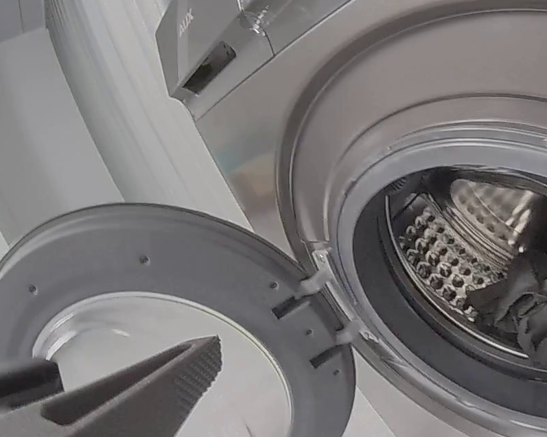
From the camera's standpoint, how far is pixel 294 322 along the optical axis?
38.1cm

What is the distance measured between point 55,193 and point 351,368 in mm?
4058

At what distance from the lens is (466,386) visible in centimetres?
33.4

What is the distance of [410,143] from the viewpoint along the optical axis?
0.671ft

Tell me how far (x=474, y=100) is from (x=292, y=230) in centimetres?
25.9

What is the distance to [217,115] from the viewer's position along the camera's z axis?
14.60 inches

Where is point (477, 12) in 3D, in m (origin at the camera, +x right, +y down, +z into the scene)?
(0.089, -0.094, 0.126)

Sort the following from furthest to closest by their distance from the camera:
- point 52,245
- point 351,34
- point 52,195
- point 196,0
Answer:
1. point 52,195
2. point 52,245
3. point 196,0
4. point 351,34

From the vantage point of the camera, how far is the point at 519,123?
0.145 meters

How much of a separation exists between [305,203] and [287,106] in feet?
0.351

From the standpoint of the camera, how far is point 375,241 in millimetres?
353

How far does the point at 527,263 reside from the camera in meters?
0.418

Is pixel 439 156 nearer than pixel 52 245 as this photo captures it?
Yes

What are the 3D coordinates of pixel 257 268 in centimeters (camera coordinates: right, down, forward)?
(-1.7, 5.0, 36.6)

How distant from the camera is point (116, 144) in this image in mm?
2951

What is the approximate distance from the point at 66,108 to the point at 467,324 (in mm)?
4394

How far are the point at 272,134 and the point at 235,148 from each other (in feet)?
0.264

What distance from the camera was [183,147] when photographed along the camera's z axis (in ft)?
5.559

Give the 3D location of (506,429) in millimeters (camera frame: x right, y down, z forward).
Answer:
(232, 243, 308)

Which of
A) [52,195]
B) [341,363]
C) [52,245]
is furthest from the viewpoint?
[52,195]

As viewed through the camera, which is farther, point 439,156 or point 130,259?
point 130,259

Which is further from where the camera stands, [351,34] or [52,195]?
[52,195]

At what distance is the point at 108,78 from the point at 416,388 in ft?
8.087
